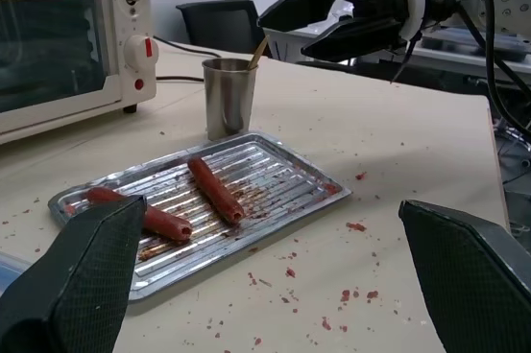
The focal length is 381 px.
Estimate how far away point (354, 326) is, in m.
0.215
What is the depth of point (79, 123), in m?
0.444
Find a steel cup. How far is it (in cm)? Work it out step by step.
Position in the image: (230, 99)
Edge pixels: (229, 57), (234, 134)
Apparent size = √((234 − 229)² + (134 − 57)²) = 77 px
Real size ≈ 8.5 cm
Depth = focal length × real size ÷ apparent size = 381 × 8.5 ÷ 77 = 42.1 cm
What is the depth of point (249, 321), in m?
0.213
